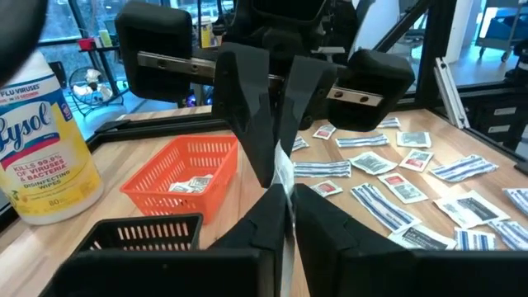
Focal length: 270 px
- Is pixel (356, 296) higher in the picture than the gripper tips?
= no
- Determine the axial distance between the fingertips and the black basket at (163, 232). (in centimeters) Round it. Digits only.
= 13
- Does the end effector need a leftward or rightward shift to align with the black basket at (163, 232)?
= left
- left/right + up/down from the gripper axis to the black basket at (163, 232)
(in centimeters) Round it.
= left 12, then down 12
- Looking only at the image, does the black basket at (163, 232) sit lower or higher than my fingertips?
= lower
